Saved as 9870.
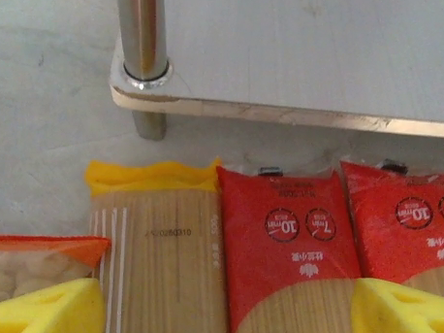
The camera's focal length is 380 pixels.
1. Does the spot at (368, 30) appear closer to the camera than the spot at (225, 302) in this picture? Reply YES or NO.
NO
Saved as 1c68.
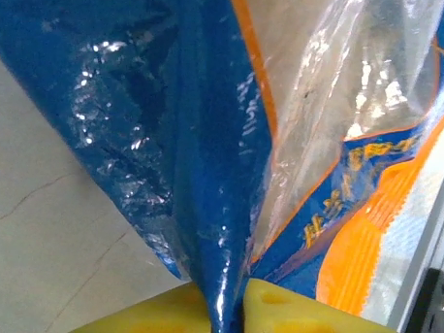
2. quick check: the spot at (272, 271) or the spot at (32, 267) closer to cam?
The spot at (32, 267)
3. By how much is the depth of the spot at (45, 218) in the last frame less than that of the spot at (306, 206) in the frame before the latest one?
15.5 cm
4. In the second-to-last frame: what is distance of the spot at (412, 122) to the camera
23.4 cm
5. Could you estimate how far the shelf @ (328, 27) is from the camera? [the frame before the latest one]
26.0 cm
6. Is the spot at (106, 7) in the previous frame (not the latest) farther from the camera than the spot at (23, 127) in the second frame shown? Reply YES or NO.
YES
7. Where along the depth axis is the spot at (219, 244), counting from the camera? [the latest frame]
6.6 cm
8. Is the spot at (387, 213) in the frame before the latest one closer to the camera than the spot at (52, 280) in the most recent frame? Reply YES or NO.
NO
